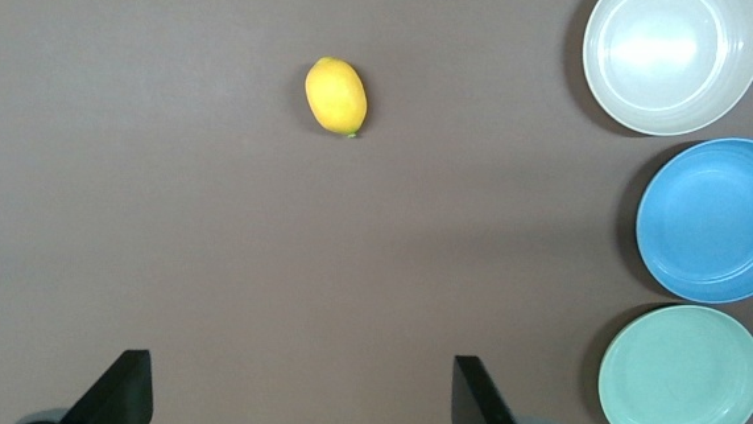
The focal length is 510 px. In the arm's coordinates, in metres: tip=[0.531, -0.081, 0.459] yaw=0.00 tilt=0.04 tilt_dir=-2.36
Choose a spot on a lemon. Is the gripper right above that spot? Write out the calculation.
Lemon: pixel (335, 91)
Spot straight below the gripper: (337, 193)
Gap right in the picture ≈ 0.002 m
Gap up in the picture ≈ 0.118 m
Picture right, in the arm's axes = (cos(yaw), sin(yaw)) = (cos(0.00), sin(0.00)) = (1.000, 0.000)
Picture up, in the arm's axes = (-sin(yaw), cos(yaw)) = (0.000, 1.000)
Move = gap right × picture right + gap up × picture up = 0.002 × (1.000, 0.000) + 0.118 × (0.000, 1.000) = (0.002, 0.118) m
New position = tip + move = (0.531, -0.081) + (0.002, 0.118) = (0.533, 0.037) m
Length of the move = √(0.002² + 0.118²) = 0.118 m
Lined up (within 0.02 m)? 0.118 ≥ 0.02, so no
